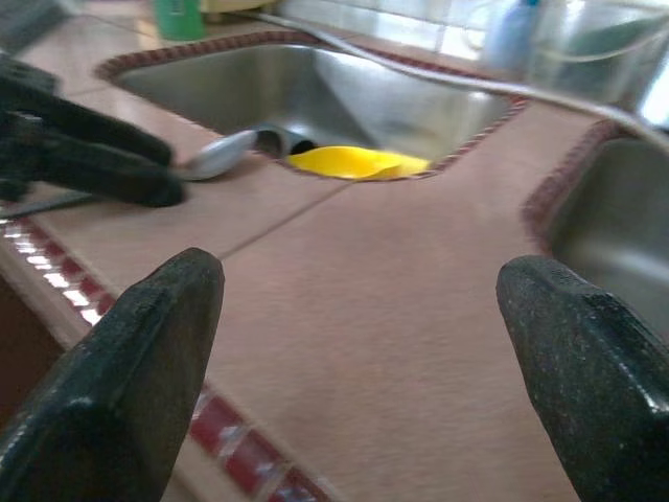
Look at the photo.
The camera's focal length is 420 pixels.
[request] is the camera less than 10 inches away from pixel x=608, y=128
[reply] no
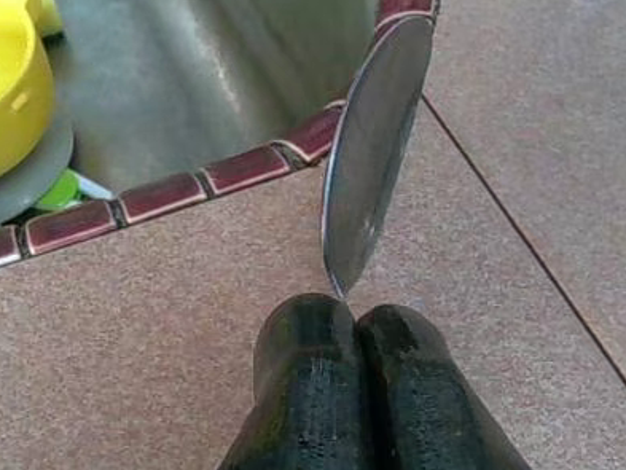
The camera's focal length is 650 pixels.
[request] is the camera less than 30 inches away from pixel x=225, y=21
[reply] yes
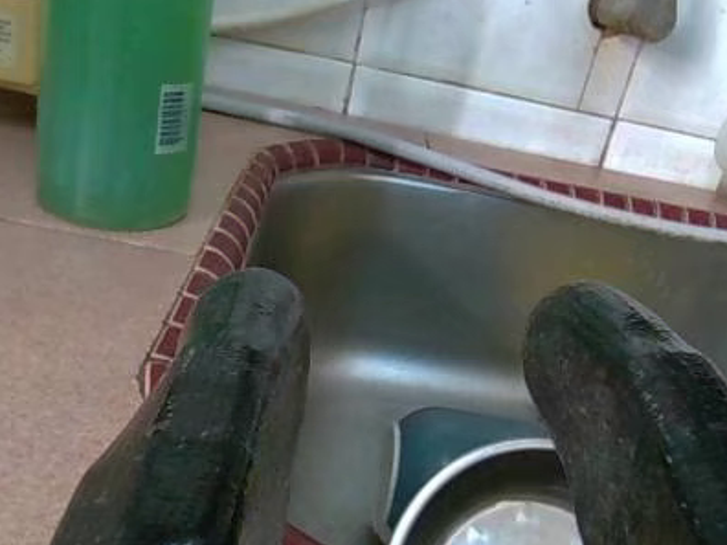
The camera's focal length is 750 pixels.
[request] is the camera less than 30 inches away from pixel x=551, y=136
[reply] yes
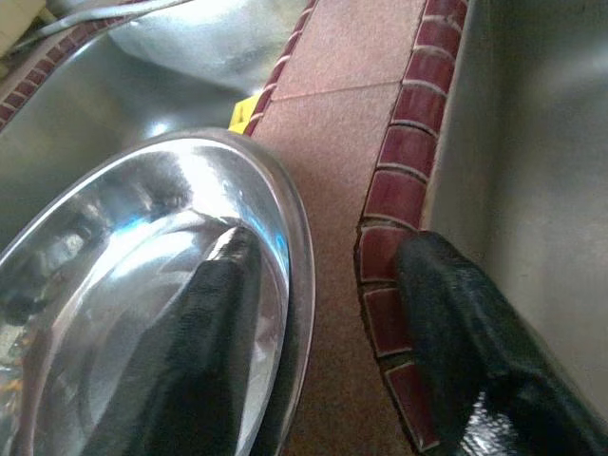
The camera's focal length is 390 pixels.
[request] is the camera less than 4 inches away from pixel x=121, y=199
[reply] no
